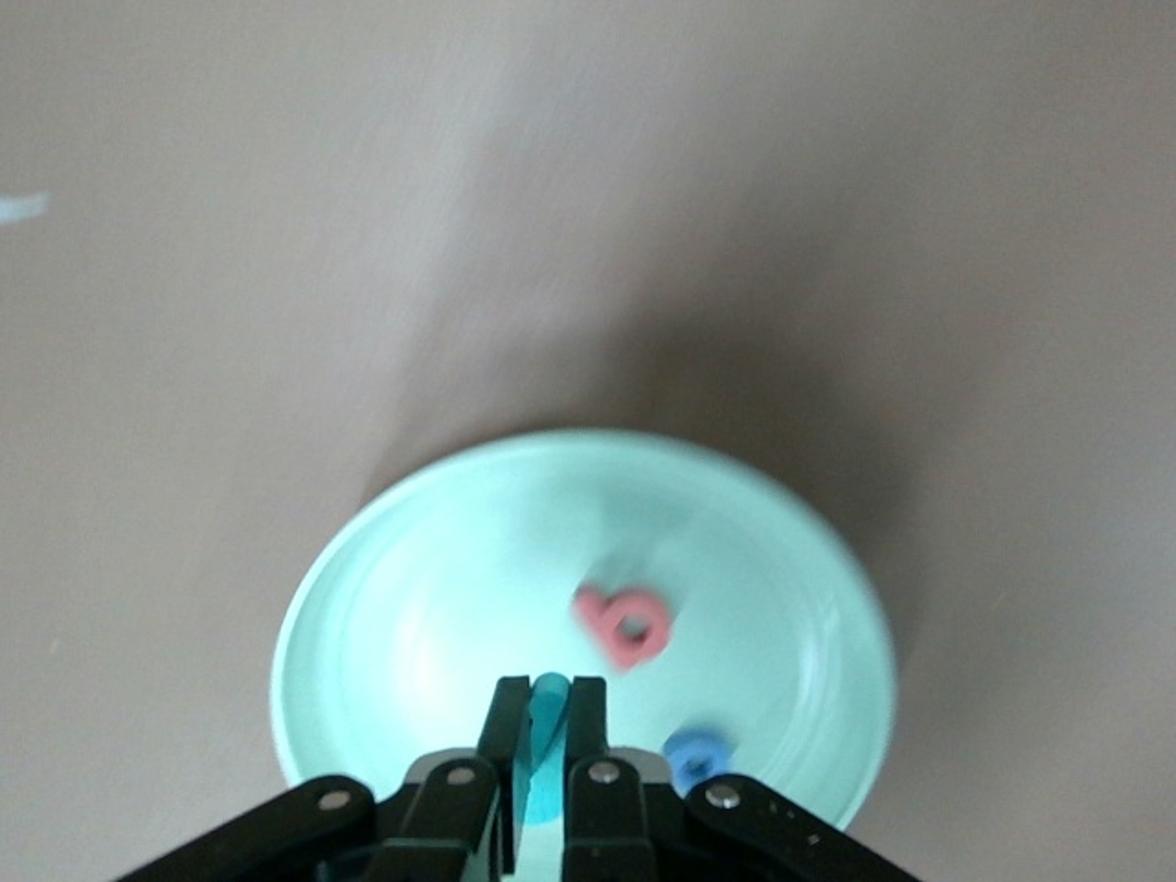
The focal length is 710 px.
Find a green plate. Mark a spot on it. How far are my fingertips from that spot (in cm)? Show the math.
Where the fingertips would meet: at (549, 718), depth ~ 16.4 cm
Green plate: at (438, 596), depth ~ 23.6 cm
Forward = object depth - fingertip depth = 23.6 - 16.4 = 7.2 cm
Right of the fingertips ~ -4.1 cm
Down from the fingertips ~ -1.3 cm
Straight-line distance = sqrt(forward**2 + right**2 + down**2) = sqrt(7.2**2 + (-4.1)**2 + (-1.3)**2) = 8.4 cm
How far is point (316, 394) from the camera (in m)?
0.220
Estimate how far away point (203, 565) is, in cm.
23.7
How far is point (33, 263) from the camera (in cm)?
20.6
